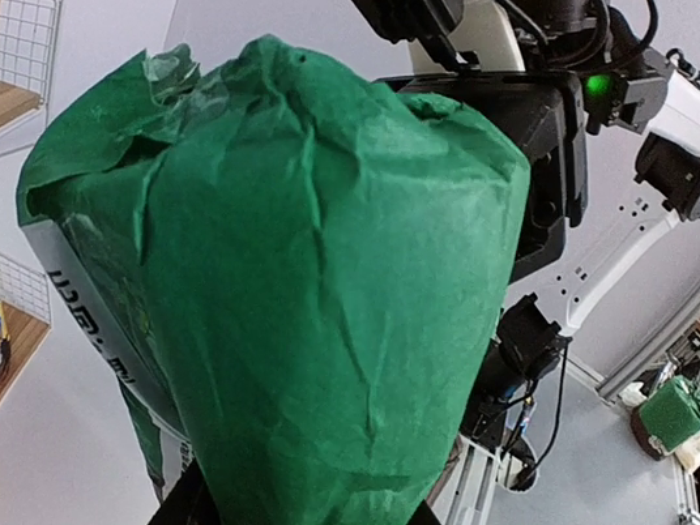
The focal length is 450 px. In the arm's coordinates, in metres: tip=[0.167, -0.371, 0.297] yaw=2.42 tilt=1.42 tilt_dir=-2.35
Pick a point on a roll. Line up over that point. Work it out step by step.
Roll: at (307, 291)
Where the gripper would land: (293, 473)
Offset right in the picture: about -0.023 m (measured in the arm's xy plane; from this camera angle, the point appears right of the landing spot)
Offset up in the picture: about -0.011 m (measured in the arm's xy plane; from this camera angle, the point appears above the landing spot)
Picture right, in the arm's axes = (cos(yaw), sin(yaw)) = (cos(2.42), sin(2.42)) = (-0.751, 0.661)
Picture up, in the arm's axes = (-sin(yaw), cos(yaw)) = (-0.661, -0.751)
Move = offset right * picture right + offset up * picture up = -0.023 * (-0.751, 0.661) + (-0.011) * (-0.661, -0.751) = (0.025, -0.007) m
Goal = tip + move = (0.167, -0.371) + (0.025, -0.007) = (0.192, -0.378) m
Length of the move = sqrt(0.025^2 + (-0.007)^2) = 0.026 m
Already lined up (within 0.02 m)? 0.026 >= 0.02, so no
